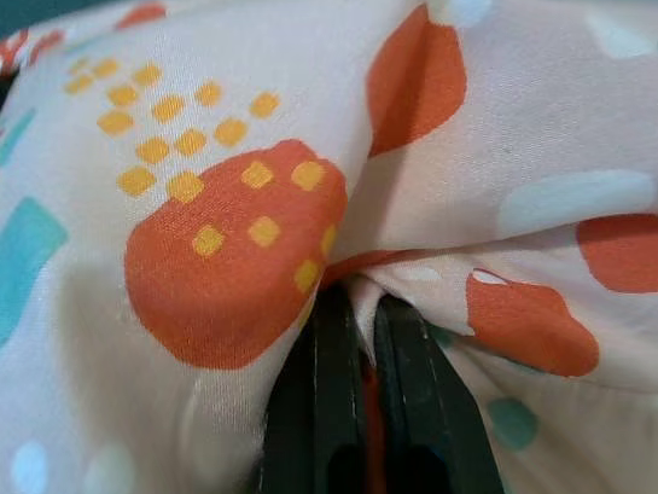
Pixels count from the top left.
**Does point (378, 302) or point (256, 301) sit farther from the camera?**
Point (378, 302).

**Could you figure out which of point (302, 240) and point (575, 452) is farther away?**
Point (575, 452).

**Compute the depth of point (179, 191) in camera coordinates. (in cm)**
~7.4 cm.

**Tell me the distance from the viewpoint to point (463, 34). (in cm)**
~8.0 cm.

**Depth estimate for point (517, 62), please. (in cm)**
~7.9 cm.

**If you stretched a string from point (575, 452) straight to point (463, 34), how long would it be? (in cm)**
~8.1 cm.

